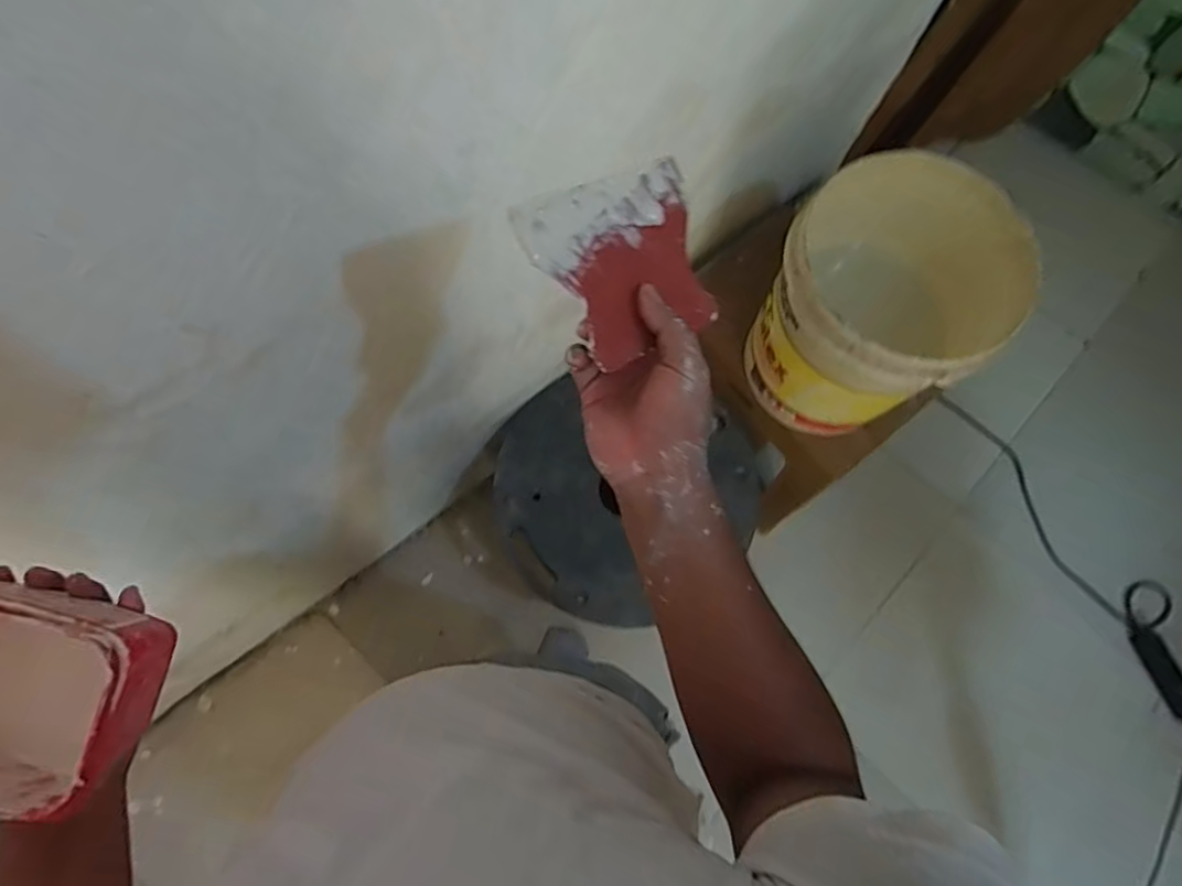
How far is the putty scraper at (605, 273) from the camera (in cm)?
40.0
